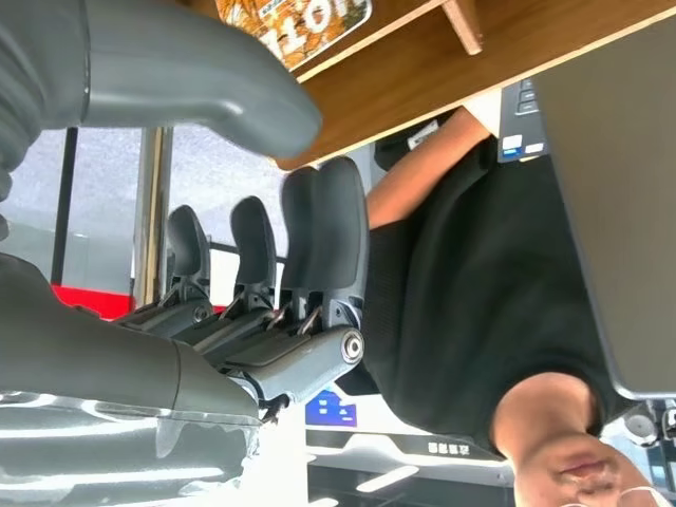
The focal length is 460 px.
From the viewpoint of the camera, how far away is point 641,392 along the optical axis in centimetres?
15.7

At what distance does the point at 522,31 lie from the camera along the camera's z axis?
15.3cm

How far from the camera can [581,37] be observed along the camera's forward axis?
0.141m

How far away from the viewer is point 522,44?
0.151 metres

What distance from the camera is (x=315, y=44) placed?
0.465 feet

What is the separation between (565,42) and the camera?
0.143 m
